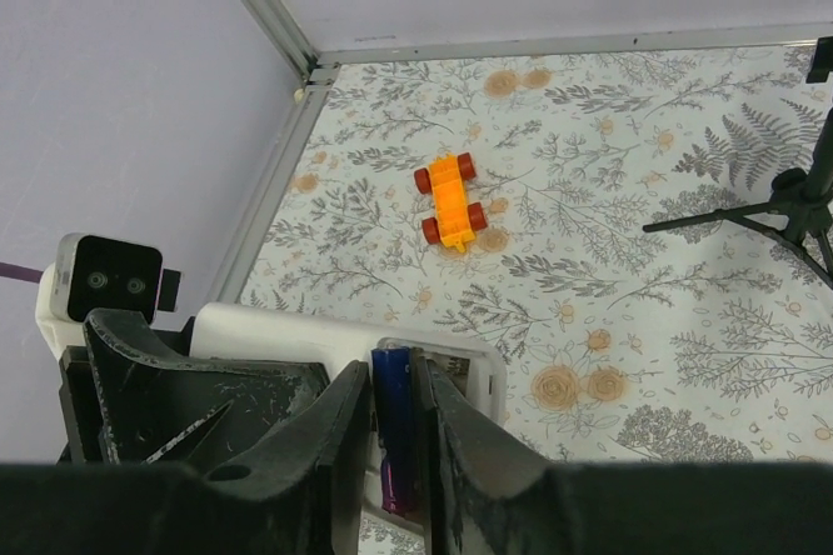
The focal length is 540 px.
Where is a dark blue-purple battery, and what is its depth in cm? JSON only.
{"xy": [390, 361], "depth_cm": 13.9}
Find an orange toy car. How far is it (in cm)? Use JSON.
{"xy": [449, 228], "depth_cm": 53.7}
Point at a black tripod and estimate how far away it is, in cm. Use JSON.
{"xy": [803, 190], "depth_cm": 36.7}
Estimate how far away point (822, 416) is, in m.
0.381
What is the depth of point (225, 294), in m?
0.669
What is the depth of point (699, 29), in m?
0.541
